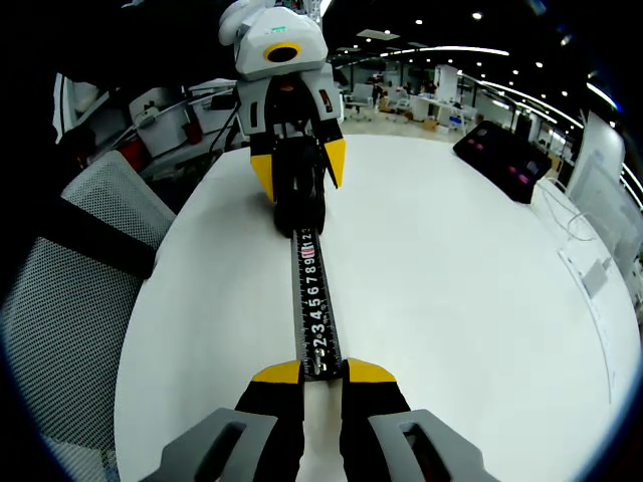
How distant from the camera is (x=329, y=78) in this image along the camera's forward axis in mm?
145

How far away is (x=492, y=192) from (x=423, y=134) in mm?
3527

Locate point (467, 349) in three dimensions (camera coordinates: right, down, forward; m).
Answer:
(0.109, 0.070, 0.123)

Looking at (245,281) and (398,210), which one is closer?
(245,281)

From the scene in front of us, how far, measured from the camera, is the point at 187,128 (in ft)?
2.72

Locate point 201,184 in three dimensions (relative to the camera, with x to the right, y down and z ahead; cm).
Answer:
(-23.4, -14.0, 34.4)

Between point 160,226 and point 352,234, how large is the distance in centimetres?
27.4

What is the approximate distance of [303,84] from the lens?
0.491ft

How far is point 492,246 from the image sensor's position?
0.626 feet

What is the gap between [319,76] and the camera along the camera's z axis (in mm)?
144

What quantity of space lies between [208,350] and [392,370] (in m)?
0.14

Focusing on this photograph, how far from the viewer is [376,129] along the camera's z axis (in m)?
2.93

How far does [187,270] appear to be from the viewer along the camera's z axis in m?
0.19

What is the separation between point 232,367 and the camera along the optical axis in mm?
128

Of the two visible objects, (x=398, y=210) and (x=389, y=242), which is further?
(x=398, y=210)

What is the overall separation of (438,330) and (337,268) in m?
0.10
